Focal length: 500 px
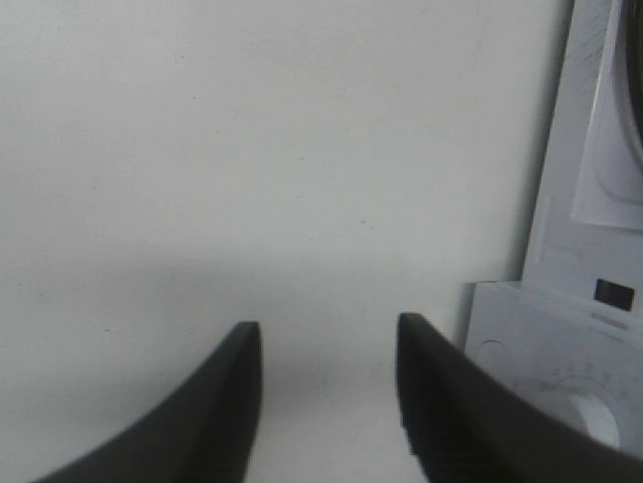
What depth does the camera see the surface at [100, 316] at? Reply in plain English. The depth of the surface at [100, 316] is 24.4 centimeters.
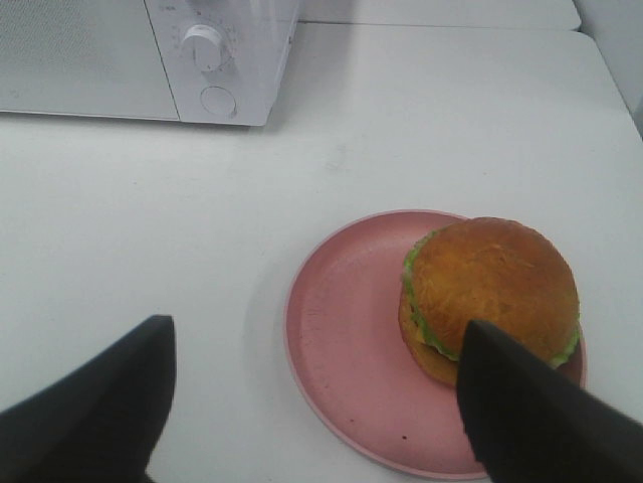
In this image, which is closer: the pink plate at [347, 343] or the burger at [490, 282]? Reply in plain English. Between the pink plate at [347, 343] and the burger at [490, 282], the lens is nearest to the burger.
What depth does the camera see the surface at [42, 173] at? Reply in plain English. From the viewpoint of this photo, the surface at [42, 173] is 50.3 centimeters away.
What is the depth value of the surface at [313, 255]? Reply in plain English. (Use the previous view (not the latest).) The camera sees the surface at [313, 255] at a depth of 28.3 centimeters.
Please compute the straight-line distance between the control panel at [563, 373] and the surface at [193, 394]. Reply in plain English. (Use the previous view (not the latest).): As the crow flies, the control panel at [563, 373] to the surface at [193, 394] is 21.1 centimeters.
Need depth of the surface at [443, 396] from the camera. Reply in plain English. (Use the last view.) The distance from the camera to the surface at [443, 396] comes out to 34.0 centimeters.
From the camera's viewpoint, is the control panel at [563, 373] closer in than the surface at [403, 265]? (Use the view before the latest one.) Yep
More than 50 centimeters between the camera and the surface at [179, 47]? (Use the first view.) Nope
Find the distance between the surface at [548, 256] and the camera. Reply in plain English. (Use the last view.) Measured from the camera, the surface at [548, 256] is 29.0 centimeters away.
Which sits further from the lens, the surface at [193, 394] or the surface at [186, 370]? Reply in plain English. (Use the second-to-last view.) Between the surface at [186, 370] and the surface at [193, 394], the more distant from the lens is the surface at [186, 370].
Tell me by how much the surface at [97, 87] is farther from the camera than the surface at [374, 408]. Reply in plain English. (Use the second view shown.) Relative to the camera, the surface at [97, 87] is deeper than the surface at [374, 408] by 16.4 centimeters.
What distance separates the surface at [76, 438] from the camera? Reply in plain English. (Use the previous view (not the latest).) Relative to the camera, the surface at [76, 438] sits at a depth of 25.0 centimeters.
